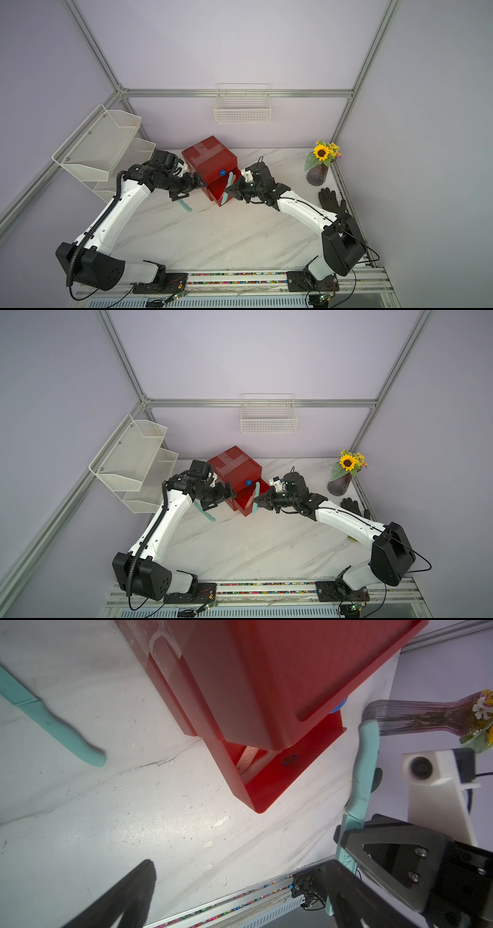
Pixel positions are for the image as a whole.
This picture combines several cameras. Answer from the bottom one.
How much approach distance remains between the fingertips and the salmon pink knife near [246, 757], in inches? 6.7 inches
